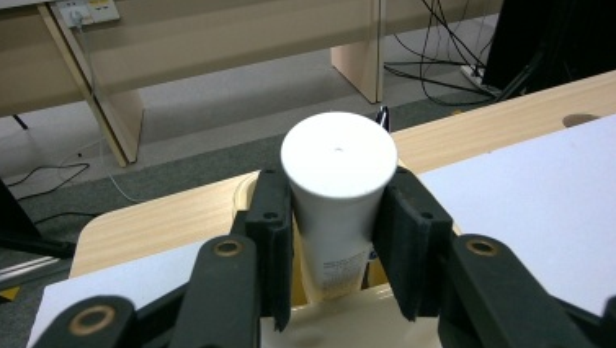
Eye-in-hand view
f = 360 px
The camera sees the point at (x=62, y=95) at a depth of 55.5 inches.
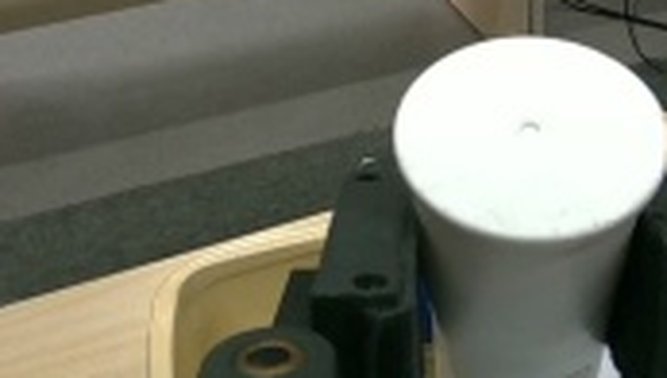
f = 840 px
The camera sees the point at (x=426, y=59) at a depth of 78.7 inches.
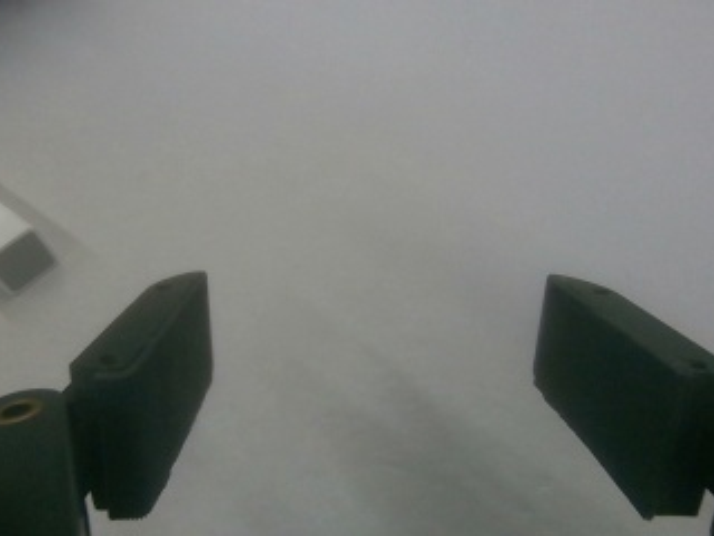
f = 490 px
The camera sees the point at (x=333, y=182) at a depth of 7.6 inches.
